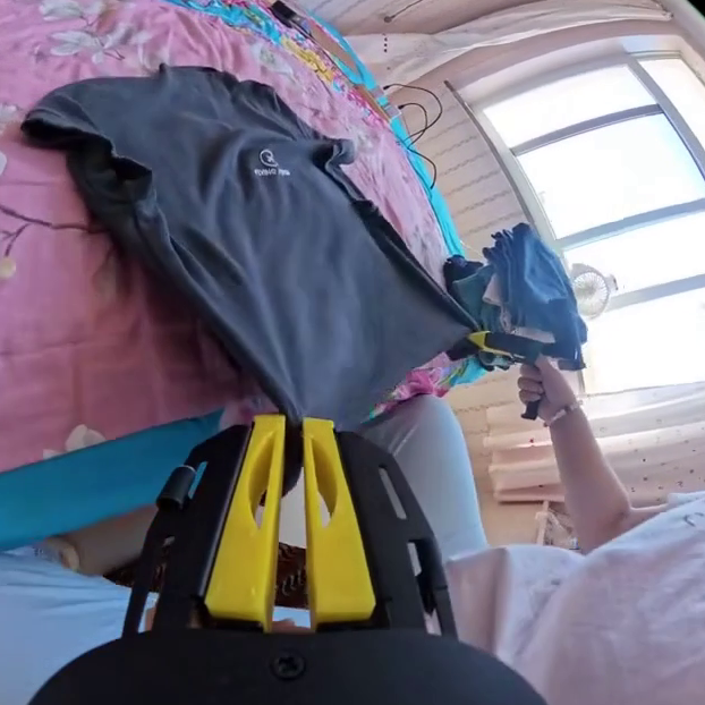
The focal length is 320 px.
Depth estimate for the point at (500, 527), please.
A) 92 centimeters
B) 62 centimeters
C) 41 centimeters
D) 136 centimeters
D) 136 centimeters
Guess how far the point at (59, 206) is from the lens.
A) 25 centimeters
B) 17 centimeters
C) 11 centimeters
B) 17 centimeters
Would the point at (498, 160) be farther from the viewpoint than the point at (508, 256)?
A) No
B) Yes
B) Yes
